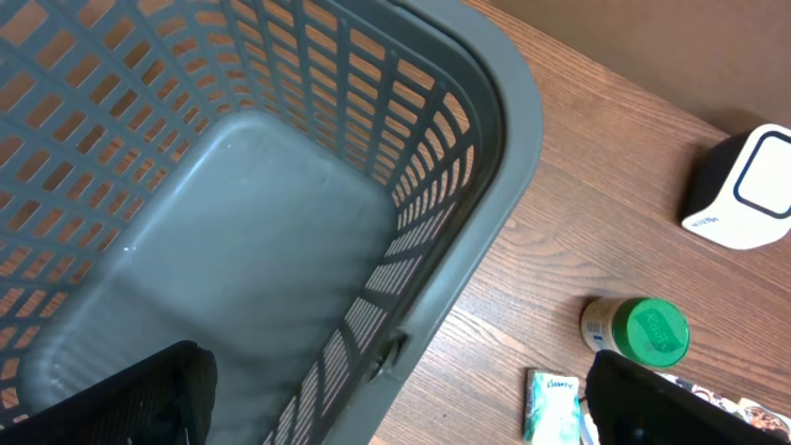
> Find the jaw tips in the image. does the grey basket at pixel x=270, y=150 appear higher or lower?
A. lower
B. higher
B
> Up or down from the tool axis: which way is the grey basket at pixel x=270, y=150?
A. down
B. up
A
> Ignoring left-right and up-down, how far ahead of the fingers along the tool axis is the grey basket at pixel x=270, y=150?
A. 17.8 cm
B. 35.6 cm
B
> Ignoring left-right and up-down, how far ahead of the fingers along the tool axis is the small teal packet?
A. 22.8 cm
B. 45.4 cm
A
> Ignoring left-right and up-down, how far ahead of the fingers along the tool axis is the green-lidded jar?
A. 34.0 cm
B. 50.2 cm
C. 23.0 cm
C
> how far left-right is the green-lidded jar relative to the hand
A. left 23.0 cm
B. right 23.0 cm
B
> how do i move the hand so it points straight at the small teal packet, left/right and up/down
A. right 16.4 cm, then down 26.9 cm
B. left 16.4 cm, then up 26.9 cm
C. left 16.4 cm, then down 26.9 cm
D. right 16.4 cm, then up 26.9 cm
A
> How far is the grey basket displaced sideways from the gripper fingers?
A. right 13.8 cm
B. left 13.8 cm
B
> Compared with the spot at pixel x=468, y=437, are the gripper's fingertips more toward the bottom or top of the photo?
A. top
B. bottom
A
